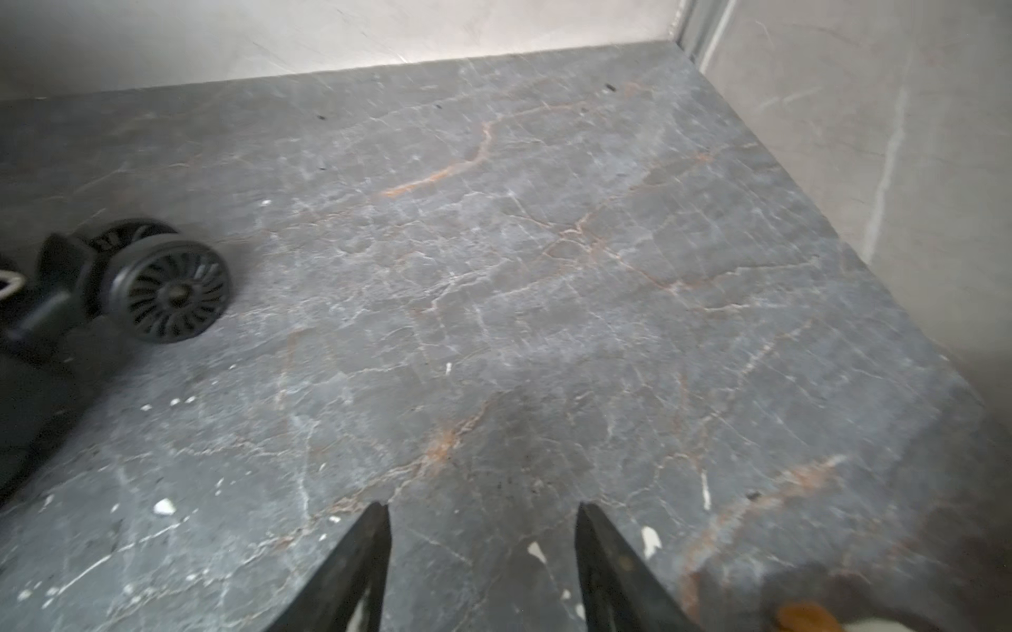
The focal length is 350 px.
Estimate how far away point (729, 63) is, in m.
0.352
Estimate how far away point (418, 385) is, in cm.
17.9
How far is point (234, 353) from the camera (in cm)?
18.9
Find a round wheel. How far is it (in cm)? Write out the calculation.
Pixel: (166, 284)
Edges: (150, 341), (181, 237)
Size in the image = sqrt((181 - 150)^2 + (341 - 237)^2) = 109 px
Real size: about 5.0 cm
Depth = focal length * real size / size in the image = 350 * 5.0 / 109 = 16.1 cm
